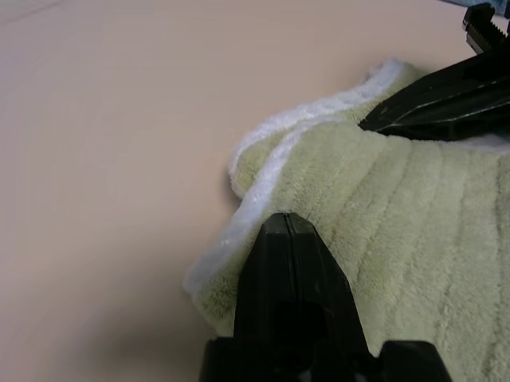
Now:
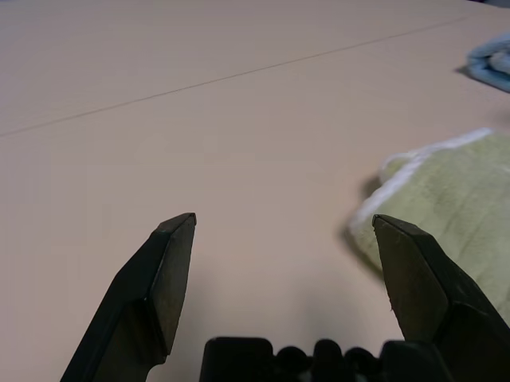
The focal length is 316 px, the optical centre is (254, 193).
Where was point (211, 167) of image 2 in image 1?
out of view
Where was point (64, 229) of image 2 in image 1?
out of view
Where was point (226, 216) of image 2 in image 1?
out of view
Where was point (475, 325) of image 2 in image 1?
on the gripper
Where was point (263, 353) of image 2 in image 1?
on the gripper
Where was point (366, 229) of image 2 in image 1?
[203, 264]
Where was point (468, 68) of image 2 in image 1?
out of view
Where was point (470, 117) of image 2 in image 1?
[366, 24]
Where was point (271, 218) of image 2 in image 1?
[59, 263]
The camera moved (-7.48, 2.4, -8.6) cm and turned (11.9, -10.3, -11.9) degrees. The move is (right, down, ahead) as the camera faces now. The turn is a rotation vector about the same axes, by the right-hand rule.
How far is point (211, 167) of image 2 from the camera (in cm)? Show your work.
Match in image 1: out of view, so can't triangulate
Depth ≈ 25.6 cm
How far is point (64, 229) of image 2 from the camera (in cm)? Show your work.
Match in image 1: out of view, so can't triangulate
Depth ≈ 20.3 cm
